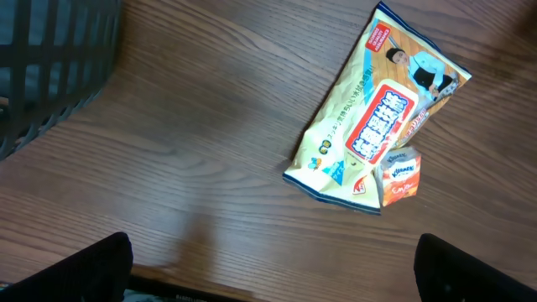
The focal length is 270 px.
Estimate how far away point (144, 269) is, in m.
0.382
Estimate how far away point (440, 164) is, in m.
0.385
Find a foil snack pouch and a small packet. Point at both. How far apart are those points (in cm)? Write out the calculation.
Foil snack pouch: at (399, 80), depth: about 32.1 cm
Small packet: at (398, 170), depth: about 34.4 cm
Offset across the image: about 10.9 cm
Depth offset = 34.4 - 32.1 = 2.3 cm
Total distance = sqrt(offset across the image^2 + depth offset^2) = sqrt(10.9^2 + 2.3^2) = 11.1 cm
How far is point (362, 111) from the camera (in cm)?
32.8
